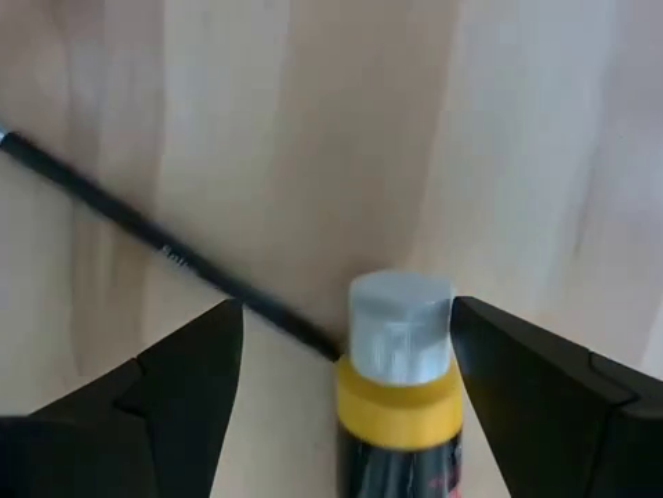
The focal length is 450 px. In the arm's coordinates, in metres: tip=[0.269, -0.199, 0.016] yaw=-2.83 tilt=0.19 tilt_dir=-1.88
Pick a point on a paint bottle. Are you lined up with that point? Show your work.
Paint bottle: at (398, 374)
Where the gripper would land: (352, 309)
Error right in the picture ≈ 0.011 m
Error up in the picture ≈ -0.015 m
Picture right, in the arm's axes = (cos(yaw), sin(yaw)) = (cos(-2.83), sin(-2.83)) = (-0.952, -0.307)
Picture up, in the arm's axes = (-sin(yaw), cos(yaw)) = (0.307, -0.952)
Move = error right × picture right + error up × picture up = 0.011 × (-0.952, -0.307) + (-0.015) × (0.307, -0.952) = (-0.015, 0.011) m
Goal = tip + move = (0.269, -0.199) + (-0.015, 0.011) = (0.254, -0.188) m
Distance to move = √((-0.015)² + 0.011²) = 0.019 m
Lined up (within 0.02 m)? 0.019 < 0.02, so yes
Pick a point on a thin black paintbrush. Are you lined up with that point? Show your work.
Thin black paintbrush: at (138, 227)
Where the gripper would land: (352, 309)
Error right in the picture ≈ -0.056 m
Error up in the picture ≈ 0.020 m
Picture right, in the arm's axes = (cos(yaw), sin(yaw)) = (cos(-2.83), sin(-2.83)) = (-0.952, -0.307)
Picture up, in the arm's axes = (-sin(yaw), cos(yaw)) = (0.307, -0.952)
Move = error right × picture right + error up × picture up = -0.056 × (-0.952, -0.307) + 0.020 × (0.307, -0.952) = (0.059, -0.002) m
Goal = tip + move = (0.269, -0.199) + (0.059, -0.002) = (0.328, -0.201) m
Distance to move = √(0.059² + (-0.002)²) = 0.059 m
Lined up (within 0.02 m)? 0.059 ≥ 0.02, so no
